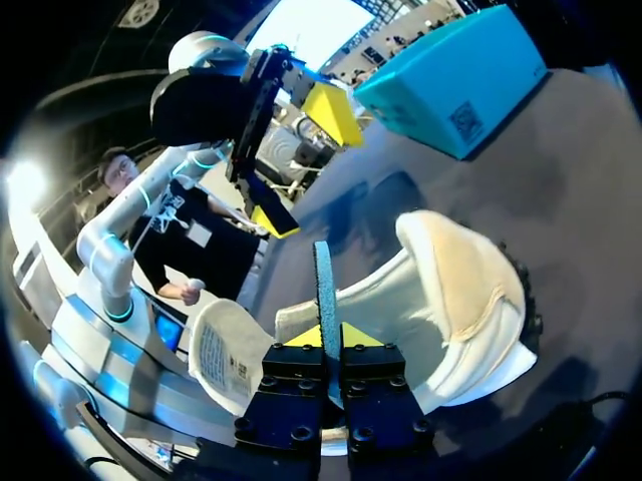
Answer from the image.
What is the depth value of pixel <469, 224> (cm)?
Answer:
17.9 cm
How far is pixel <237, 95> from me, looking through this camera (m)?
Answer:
0.124 m
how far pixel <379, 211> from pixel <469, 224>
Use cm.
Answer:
16.5 cm
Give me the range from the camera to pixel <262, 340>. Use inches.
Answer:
5.2 in
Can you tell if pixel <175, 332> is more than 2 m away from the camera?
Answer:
yes
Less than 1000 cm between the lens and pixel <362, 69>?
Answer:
yes
